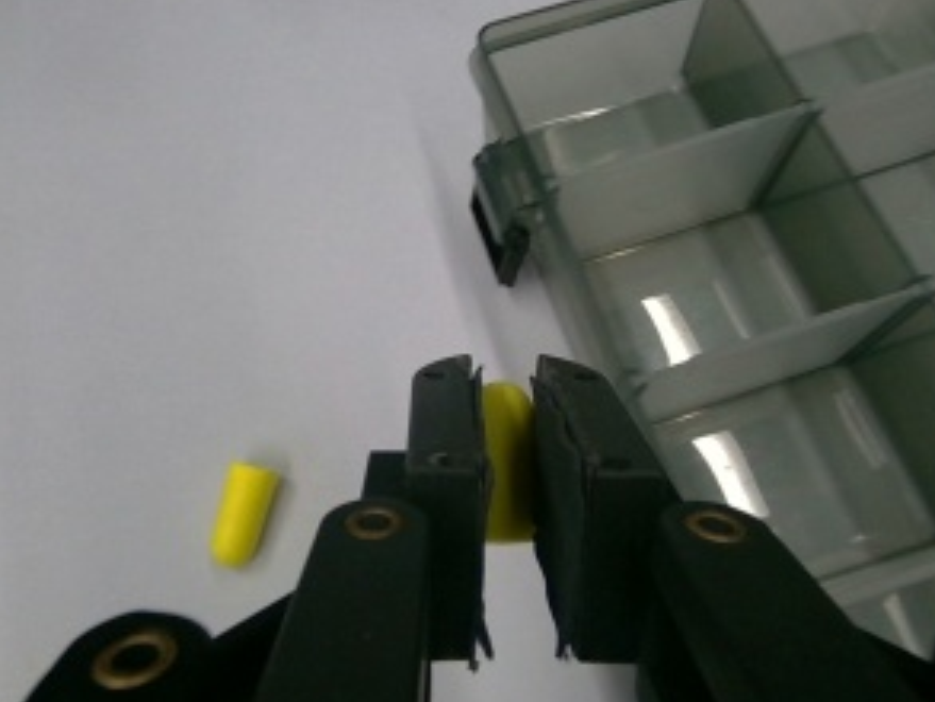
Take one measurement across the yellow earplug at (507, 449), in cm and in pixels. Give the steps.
Physical size ≈ 2.1 cm
Endpoints: (506, 380), (510, 540)
Size in pixels = sqrt((510 - 506)^2 + (540 - 380)^2) = 160 px
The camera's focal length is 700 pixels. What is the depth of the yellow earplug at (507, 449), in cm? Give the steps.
Distance from the camera = focal length * physical size / size in pixels = 700 * 2.1 / 160 = 9.2 cm
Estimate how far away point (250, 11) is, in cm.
24.0
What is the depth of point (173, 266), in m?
0.205
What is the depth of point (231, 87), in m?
0.228
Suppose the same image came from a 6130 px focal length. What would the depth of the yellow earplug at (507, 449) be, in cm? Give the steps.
Distance from the camera = focal length * physical size / size in pixels = 6130 * 2.1 / 160 = 80.5 cm
